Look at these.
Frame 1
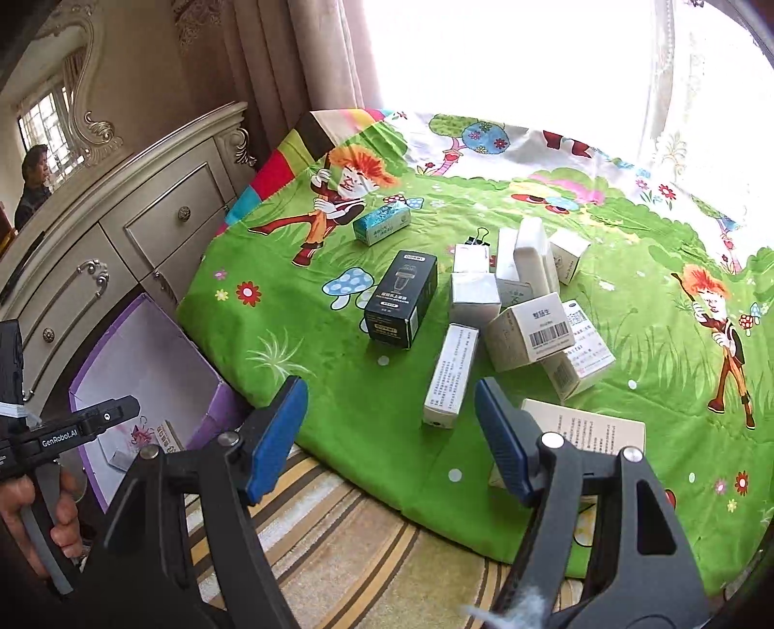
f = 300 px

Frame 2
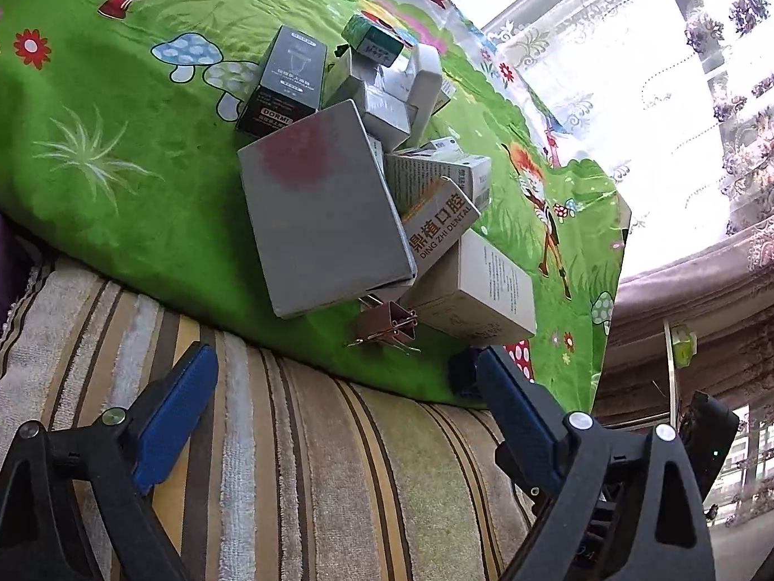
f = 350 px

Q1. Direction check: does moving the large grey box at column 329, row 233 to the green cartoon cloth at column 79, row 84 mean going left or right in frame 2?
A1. Left

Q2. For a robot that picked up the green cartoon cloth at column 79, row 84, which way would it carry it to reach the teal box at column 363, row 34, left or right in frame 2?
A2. Right

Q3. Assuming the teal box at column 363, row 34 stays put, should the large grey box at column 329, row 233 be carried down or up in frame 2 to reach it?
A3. Up

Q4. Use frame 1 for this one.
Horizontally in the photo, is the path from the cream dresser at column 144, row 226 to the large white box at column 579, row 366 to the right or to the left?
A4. Right

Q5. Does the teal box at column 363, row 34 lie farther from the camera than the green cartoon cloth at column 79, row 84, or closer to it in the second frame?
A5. Farther

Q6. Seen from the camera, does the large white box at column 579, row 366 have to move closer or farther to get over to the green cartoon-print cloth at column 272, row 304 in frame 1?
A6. Farther

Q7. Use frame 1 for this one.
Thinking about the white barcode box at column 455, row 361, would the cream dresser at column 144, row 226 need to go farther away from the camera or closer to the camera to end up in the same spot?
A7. Closer

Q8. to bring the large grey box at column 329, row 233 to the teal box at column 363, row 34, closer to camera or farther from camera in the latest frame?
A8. Farther

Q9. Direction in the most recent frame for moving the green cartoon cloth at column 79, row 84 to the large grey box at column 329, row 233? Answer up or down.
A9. Down

